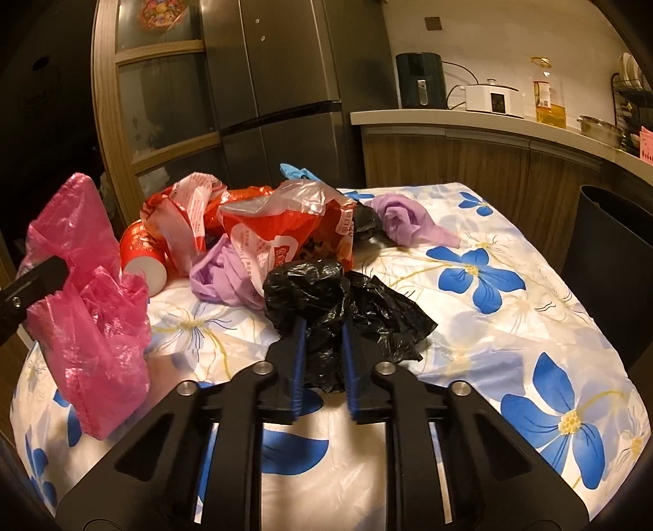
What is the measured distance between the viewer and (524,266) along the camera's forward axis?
199 mm

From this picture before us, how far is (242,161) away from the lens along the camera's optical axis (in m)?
1.101

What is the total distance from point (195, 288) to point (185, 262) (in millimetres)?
41

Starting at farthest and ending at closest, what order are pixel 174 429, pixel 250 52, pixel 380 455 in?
pixel 250 52, pixel 380 455, pixel 174 429

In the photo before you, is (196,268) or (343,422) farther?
(196,268)

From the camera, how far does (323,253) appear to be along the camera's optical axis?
0.511ft

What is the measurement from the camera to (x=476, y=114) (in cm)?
54.6

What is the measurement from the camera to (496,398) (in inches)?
3.95

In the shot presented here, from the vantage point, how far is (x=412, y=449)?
0.144ft

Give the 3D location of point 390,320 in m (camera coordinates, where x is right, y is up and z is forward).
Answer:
(0.034, -0.030, 0.119)

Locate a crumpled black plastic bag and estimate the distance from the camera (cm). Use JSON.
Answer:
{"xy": [367, 302], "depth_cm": 12.6}

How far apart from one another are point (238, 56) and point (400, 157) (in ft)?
2.718

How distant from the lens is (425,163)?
76.0cm

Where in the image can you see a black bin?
(612, 245)

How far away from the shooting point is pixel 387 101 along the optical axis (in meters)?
1.014

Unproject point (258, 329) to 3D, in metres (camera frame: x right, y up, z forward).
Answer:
(-0.048, -0.051, 0.174)

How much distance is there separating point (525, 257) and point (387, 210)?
0.579 feet

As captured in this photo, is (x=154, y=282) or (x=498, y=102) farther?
(x=498, y=102)

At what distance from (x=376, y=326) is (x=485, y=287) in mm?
129
